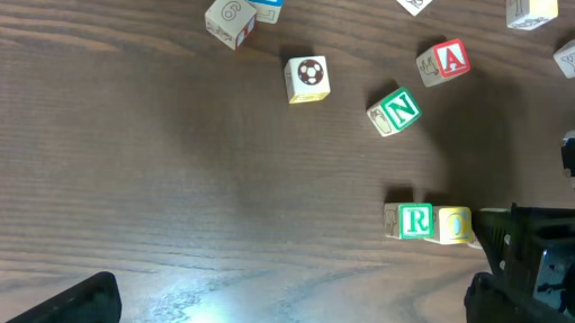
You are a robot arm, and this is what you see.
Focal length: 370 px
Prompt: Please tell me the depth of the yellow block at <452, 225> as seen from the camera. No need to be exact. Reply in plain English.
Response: It's roughly 31 centimeters from the lens.

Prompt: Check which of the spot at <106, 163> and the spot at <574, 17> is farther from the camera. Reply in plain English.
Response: Probably the spot at <574, 17>.

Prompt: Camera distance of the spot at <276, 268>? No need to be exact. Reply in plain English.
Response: Around 31 centimeters.

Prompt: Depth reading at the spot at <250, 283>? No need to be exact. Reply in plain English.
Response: 30 centimeters or so.

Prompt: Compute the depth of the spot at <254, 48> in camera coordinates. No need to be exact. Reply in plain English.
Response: Roughly 32 centimeters from the viewpoint.

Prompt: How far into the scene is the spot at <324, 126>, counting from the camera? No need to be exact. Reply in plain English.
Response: Around 33 centimeters.

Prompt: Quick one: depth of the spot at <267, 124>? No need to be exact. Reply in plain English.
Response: Somewhere near 32 centimeters.

